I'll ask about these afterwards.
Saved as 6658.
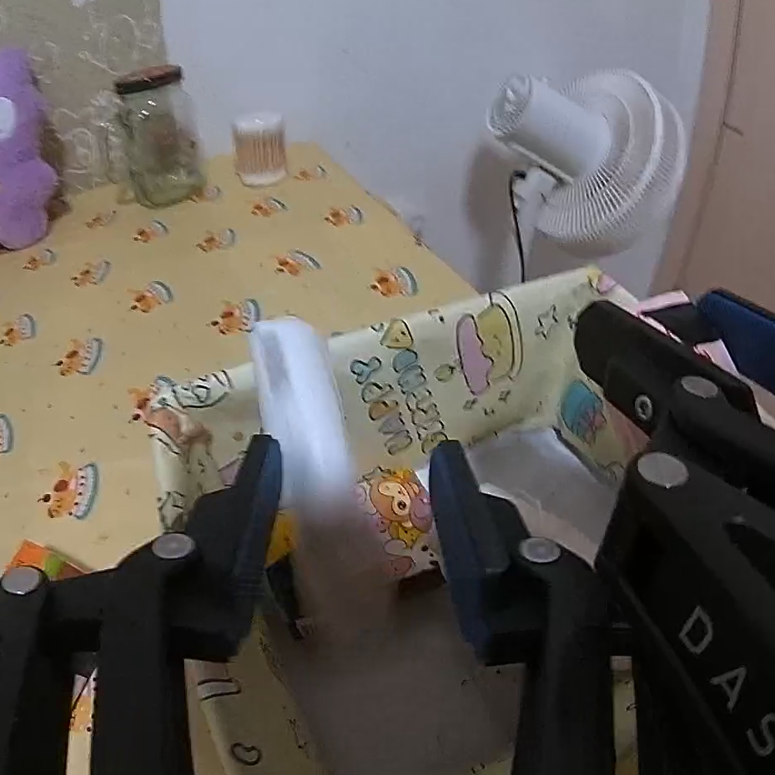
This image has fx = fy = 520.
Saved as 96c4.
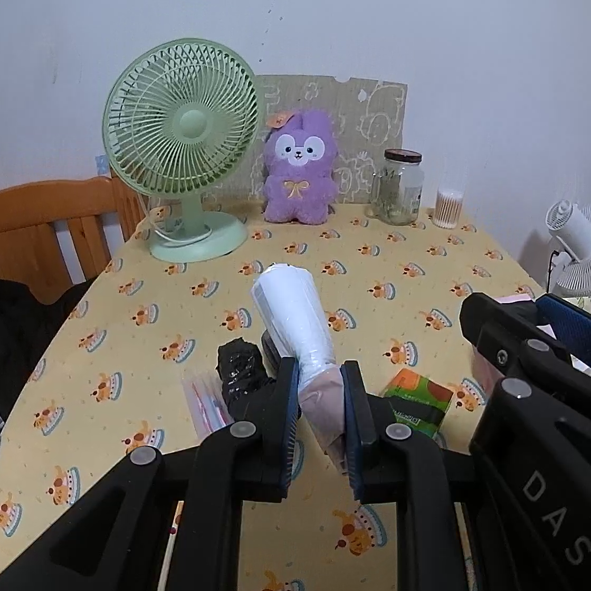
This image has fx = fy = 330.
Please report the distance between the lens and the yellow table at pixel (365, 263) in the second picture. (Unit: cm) around 48.6 centimeters
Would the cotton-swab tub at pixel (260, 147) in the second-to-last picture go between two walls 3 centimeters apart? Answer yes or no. no
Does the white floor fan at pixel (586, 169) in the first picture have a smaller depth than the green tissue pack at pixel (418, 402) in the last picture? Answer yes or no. no
